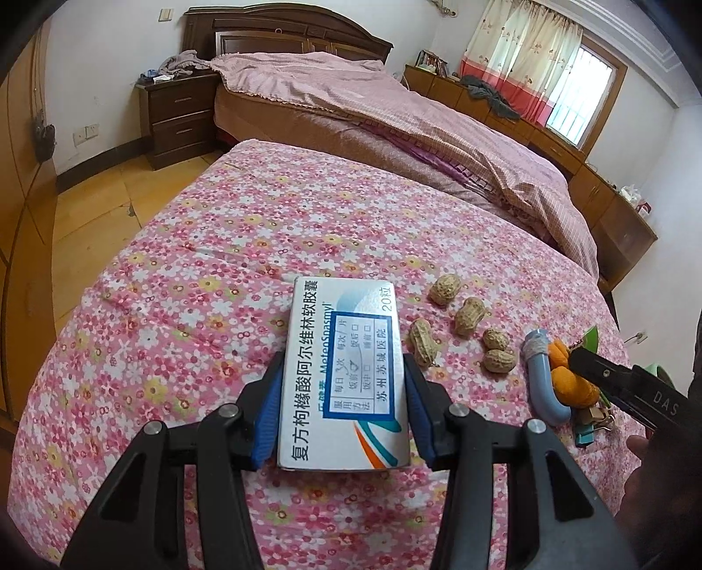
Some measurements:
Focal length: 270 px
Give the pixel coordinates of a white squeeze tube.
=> no white squeeze tube in this image
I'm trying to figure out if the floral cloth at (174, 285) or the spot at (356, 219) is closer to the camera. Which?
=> the floral cloth at (174, 285)
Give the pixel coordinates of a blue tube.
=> (541, 382)
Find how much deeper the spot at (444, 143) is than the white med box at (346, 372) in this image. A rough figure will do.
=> about 561 mm
